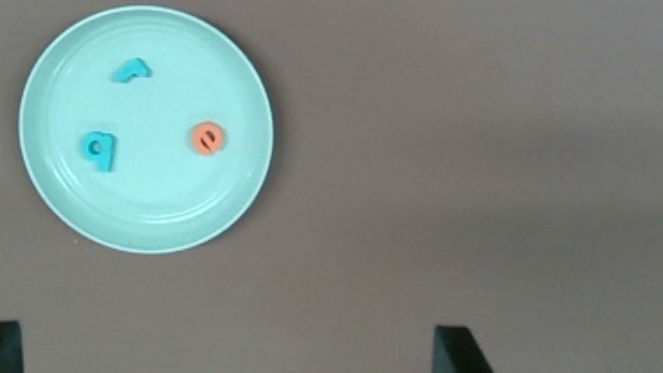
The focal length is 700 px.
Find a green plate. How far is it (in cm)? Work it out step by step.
Position in the image: (114, 161)
Edge pixels: (20, 129), (272, 129)
Size in pixels = 272 - 20 = 252 px
True size ~ 19.8 cm
Distance from the camera = focal length * true size / size in pixels = 700 * 19.8 / 252 = 55.0 cm
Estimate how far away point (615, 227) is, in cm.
58.4
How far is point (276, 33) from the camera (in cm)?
55.6
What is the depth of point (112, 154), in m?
0.565
